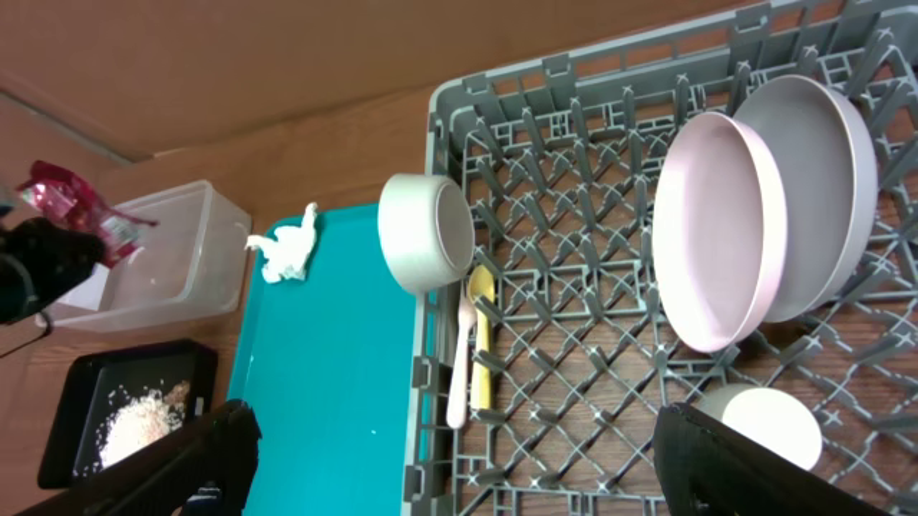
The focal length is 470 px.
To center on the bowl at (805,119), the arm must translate right.
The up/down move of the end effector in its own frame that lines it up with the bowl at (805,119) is two centimetres up.
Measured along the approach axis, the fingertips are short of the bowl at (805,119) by twenty-seven centimetres.
